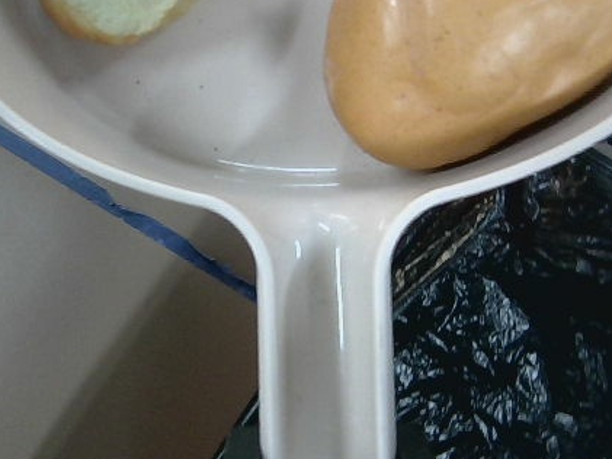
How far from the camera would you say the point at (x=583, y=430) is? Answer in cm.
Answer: 32.8 cm
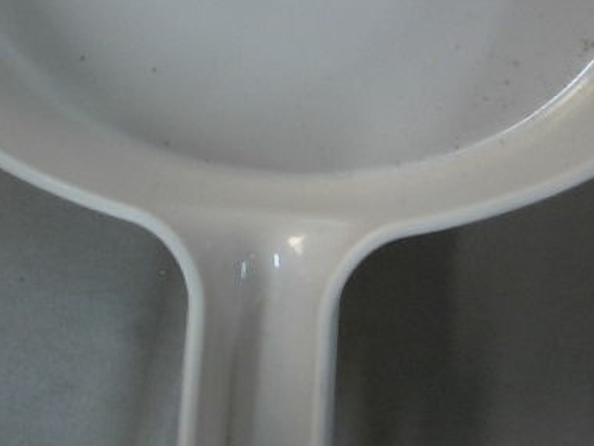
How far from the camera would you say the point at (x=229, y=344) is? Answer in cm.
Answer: 15.3 cm
